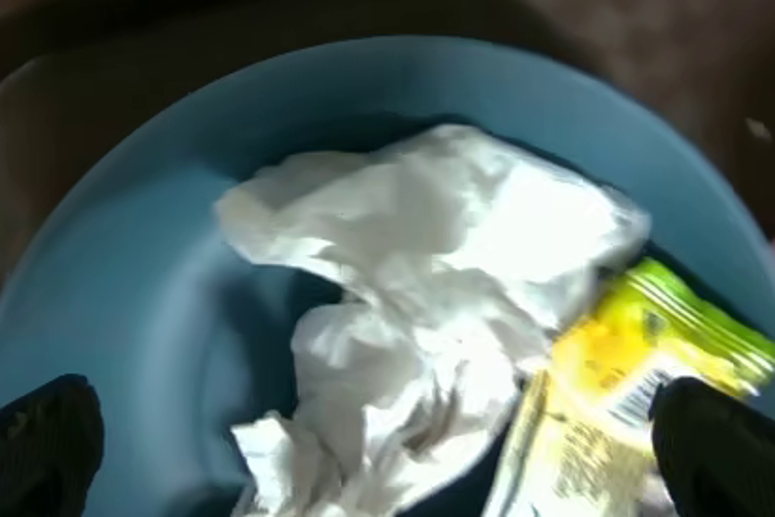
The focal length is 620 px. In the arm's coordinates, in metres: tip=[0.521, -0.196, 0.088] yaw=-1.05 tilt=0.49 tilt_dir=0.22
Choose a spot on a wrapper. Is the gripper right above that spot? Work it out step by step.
Wrapper: at (636, 372)
Where the gripper would land: (338, 339)
Offset right in the image ≈ 0.079 m
Offset up in the image ≈ -0.012 m
Image right, in the arm's axes = (cos(yaw), sin(yaw)) = (cos(-1.05), sin(-1.05)) = (0.498, -0.867)
Image up, in the arm's axes = (-sin(yaw), cos(yaw)) = (0.867, 0.498)
Move = offset right × image right + offset up × image up = 0.079 × (0.498, -0.867) + (-0.012) × (0.867, 0.498) = (0.029, -0.074) m
Goal = tip + move = (0.521, -0.196) + (0.029, -0.074) = (0.550, -0.270) m
Length of the move = √(0.029² + (-0.074)²) = 0.079 m
Lined up (within 0.02 m)? 0.079 ≥ 0.02, so no
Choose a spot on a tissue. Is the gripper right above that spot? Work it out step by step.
Tissue: at (428, 257)
Where the gripper would land: (338, 339)
Offset right in the image ≈ 0.022 m
Offset up in the image ≈ 0.020 m
Image right, in the arm's axes = (cos(yaw), sin(yaw)) = (cos(-1.05), sin(-1.05)) = (0.498, -0.867)
Image up, in the arm's axes = (-sin(yaw), cos(yaw)) = (0.867, 0.498)
Move = offset right × image right + offset up × image up = 0.022 × (0.498, -0.867) + 0.020 × (0.867, 0.498) = (0.028, -0.009) m
Goal = tip + move = (0.521, -0.196) + (0.028, -0.009) = (0.549, -0.205) m
Length of the move = √(0.028² + (-0.009)²) = 0.029 m
Lined up (within 0.02 m)? 0.029 ≥ 0.02, so no
